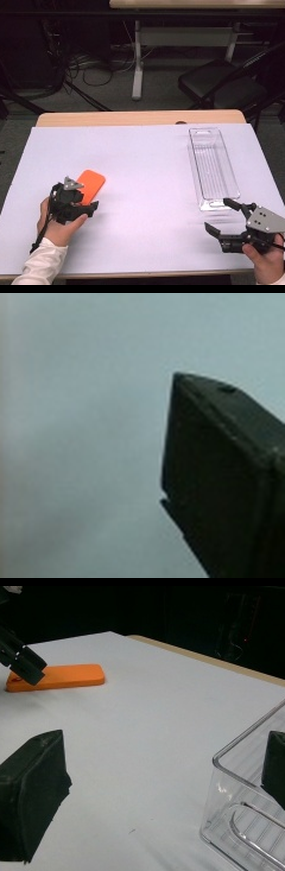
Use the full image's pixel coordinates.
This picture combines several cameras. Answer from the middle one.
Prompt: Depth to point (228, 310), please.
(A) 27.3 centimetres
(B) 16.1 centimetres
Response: (B)

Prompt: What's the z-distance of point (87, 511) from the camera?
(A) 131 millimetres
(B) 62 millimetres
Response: (A)

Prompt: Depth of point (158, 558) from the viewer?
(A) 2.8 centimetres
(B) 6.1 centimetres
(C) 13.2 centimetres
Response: (C)

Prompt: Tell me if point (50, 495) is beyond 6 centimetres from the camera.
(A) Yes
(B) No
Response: (A)

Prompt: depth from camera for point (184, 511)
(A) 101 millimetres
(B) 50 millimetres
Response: (A)

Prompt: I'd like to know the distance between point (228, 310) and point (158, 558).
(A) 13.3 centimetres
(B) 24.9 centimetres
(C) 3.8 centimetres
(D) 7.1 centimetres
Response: (D)

